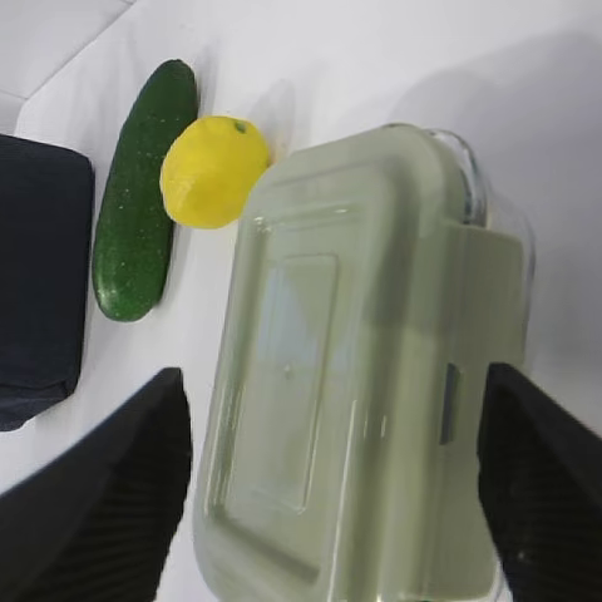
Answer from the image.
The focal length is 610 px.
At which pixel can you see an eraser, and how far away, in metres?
can't see any eraser

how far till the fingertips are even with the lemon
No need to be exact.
0.19 meters

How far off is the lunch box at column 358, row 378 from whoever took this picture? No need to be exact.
0.15 meters

